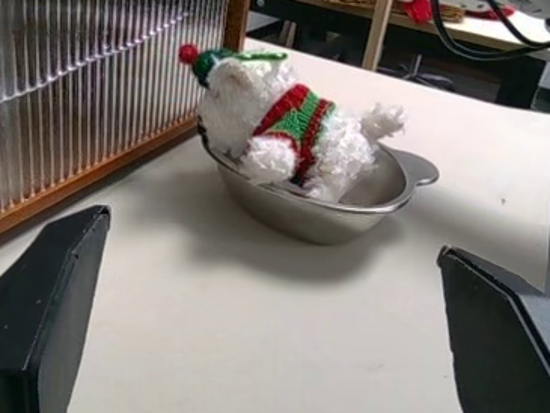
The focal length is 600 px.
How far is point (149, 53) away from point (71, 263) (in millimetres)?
315

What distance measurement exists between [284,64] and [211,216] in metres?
0.105

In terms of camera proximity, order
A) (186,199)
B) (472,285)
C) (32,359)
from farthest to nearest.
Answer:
(186,199), (472,285), (32,359)

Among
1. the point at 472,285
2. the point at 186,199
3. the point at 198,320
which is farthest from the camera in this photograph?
the point at 186,199

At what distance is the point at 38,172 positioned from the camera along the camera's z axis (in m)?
0.312

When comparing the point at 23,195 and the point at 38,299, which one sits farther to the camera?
the point at 23,195

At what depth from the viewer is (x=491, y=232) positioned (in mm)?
398

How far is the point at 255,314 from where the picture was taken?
0.953 feet

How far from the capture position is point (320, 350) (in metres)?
0.274

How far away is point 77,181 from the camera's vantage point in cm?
34.3

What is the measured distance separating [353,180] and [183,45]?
0.146m

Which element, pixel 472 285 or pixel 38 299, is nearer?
pixel 38 299

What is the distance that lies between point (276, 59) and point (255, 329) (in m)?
0.171

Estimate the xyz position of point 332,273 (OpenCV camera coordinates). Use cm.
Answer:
(3.1, 3.7, 33.2)

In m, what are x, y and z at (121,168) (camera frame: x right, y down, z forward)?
(-0.104, -0.026, 0.395)

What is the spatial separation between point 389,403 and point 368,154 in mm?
169

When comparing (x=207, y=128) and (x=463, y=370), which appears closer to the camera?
(x=463, y=370)

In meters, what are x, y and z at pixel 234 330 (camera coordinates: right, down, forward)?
(-0.019, 0.058, 0.278)

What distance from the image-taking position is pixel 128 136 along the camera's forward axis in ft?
1.257

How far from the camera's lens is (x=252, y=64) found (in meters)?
0.356

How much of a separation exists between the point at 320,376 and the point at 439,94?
47.8 cm

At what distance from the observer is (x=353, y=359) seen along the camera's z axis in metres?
0.271

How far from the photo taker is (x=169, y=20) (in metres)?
0.383
